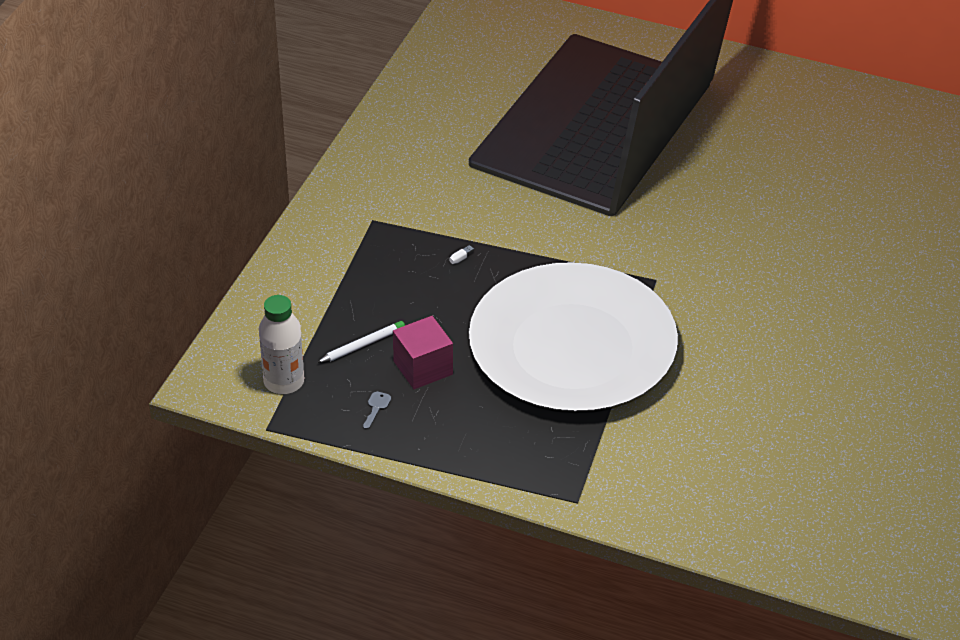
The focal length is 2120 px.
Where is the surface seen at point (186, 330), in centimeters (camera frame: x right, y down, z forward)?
(-44.2, 1.6, 318.6)

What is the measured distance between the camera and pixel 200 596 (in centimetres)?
337.9

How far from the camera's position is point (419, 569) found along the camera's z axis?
3421mm

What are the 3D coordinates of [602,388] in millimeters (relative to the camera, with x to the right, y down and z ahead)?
(139, 77, 2393)

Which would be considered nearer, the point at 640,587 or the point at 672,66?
the point at 672,66

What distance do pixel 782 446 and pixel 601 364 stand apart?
0.753 ft

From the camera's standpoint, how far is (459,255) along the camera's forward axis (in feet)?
8.344

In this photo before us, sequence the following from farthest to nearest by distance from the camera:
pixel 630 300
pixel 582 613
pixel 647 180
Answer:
pixel 582 613 → pixel 647 180 → pixel 630 300

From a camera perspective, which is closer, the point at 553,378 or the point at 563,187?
the point at 553,378

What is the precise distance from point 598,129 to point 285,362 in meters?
0.590

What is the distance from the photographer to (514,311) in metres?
2.478

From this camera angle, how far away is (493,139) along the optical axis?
269.9cm

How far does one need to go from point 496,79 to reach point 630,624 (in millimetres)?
989

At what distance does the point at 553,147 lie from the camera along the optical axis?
268.7 cm

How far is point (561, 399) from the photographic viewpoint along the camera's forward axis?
2371mm

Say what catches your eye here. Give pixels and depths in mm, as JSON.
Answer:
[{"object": "bottle", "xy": [281, 346], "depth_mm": 2340}, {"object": "pen", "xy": [361, 342], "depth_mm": 2439}]

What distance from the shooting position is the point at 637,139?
2541mm

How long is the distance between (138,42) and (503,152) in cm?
51.0
